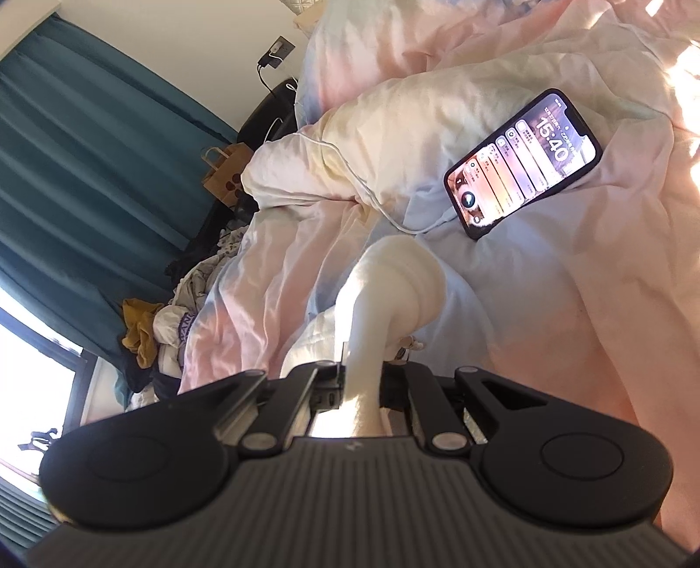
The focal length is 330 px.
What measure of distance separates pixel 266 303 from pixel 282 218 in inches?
8.41

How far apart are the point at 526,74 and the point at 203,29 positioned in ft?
5.085

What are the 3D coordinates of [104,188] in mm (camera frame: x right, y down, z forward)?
(-1263, -411, 1237)

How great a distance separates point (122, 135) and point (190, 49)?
581 millimetres

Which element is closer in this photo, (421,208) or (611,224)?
(611,224)

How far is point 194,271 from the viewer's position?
1.109 meters

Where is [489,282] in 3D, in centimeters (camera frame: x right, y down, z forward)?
(10.7, 1.0, 24.8)

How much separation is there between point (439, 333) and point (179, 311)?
1.018 m

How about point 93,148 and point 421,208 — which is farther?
point 93,148

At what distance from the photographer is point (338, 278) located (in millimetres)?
382

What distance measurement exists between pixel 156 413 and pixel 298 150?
0.536m

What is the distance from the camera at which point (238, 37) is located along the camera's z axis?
3.689 ft

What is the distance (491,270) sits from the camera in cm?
25.3

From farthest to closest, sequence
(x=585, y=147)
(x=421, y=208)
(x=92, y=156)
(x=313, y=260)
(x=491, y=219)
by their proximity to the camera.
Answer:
1. (x=92, y=156)
2. (x=313, y=260)
3. (x=421, y=208)
4. (x=491, y=219)
5. (x=585, y=147)

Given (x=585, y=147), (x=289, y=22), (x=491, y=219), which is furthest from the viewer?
(x=289, y=22)

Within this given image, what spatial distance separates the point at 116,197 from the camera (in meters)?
1.277

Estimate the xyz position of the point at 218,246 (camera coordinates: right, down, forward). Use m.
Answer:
(-0.629, -0.109, 1.389)

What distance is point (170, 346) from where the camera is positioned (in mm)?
1004

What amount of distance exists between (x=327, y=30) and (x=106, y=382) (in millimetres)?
1706

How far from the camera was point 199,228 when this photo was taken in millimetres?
1580

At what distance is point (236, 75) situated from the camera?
1359mm

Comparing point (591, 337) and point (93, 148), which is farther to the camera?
point (93, 148)

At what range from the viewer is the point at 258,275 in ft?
1.674
